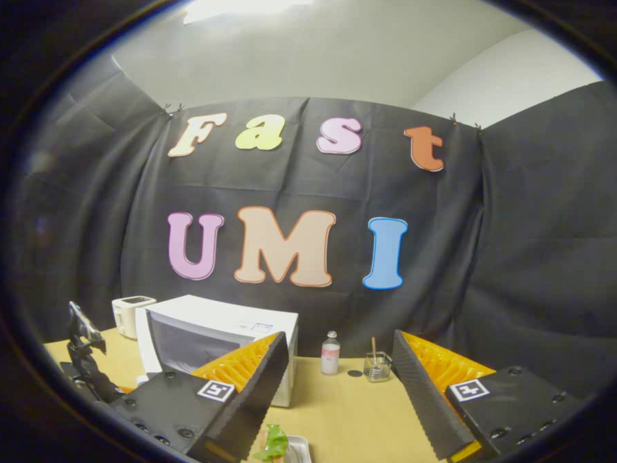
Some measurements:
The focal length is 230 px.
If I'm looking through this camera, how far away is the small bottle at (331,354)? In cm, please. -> 61.6cm
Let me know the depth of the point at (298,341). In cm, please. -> 74.4cm
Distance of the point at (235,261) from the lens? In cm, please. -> 78.9cm
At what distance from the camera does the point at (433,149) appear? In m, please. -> 0.831m
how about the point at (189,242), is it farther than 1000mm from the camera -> no
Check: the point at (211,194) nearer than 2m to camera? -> yes
